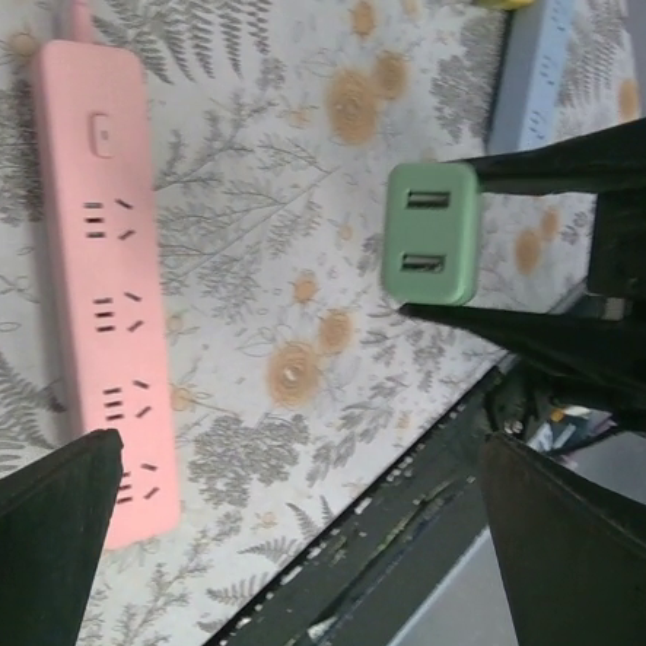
> Is it false that the plug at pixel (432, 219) is closer to the camera than the pink power strip?
no
> Picture this frame reflected across its horizontal center line. On which side of the pink power strip, left or right, does the plug land?
right
> Should the photographer's focus distance for the pink power strip be set nearer or farther compared with that for the plug?
farther
> To wedge a folded napkin into the gap between the plug and the pink power strip, which side of the pink power strip should it go against, from the camera's view: right or left?
right
